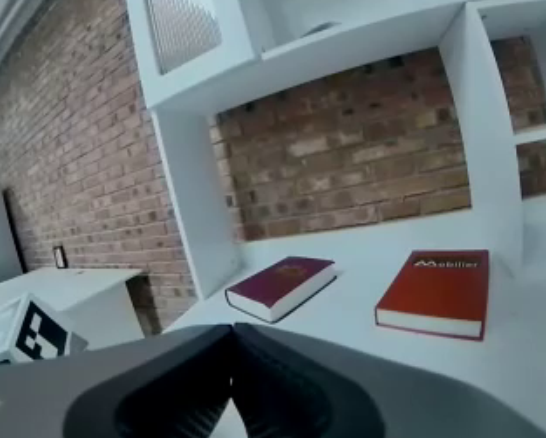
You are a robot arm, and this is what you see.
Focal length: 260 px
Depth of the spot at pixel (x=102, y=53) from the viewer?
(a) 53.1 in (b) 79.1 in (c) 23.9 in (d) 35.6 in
(d)
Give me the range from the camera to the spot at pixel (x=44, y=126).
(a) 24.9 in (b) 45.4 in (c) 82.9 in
(b)
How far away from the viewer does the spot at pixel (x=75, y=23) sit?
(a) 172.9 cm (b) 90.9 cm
(b)
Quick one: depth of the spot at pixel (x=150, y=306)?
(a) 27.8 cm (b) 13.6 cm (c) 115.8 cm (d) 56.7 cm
(c)
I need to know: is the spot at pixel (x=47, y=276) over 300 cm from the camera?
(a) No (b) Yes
(a)
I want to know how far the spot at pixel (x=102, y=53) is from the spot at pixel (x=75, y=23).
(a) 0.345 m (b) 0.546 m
(a)
